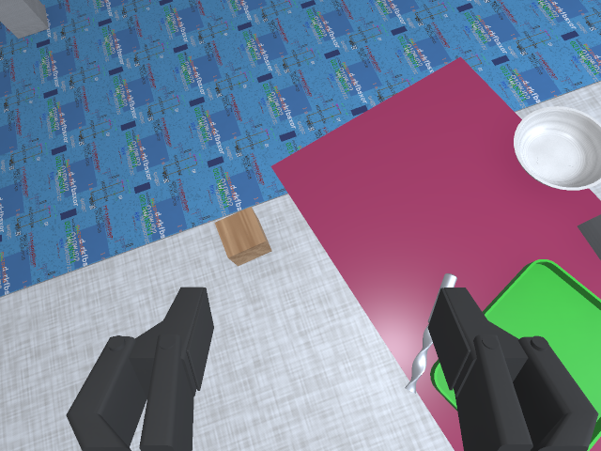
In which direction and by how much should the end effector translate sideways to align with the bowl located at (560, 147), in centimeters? right: 27.1 cm
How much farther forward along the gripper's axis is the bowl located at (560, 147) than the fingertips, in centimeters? 27.2 cm
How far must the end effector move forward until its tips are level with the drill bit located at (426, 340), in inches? 4.7 in
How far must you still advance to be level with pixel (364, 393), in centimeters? 8.9 cm
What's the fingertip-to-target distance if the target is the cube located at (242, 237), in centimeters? 22.9 cm
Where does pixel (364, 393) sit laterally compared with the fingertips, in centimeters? right: 5.2 cm
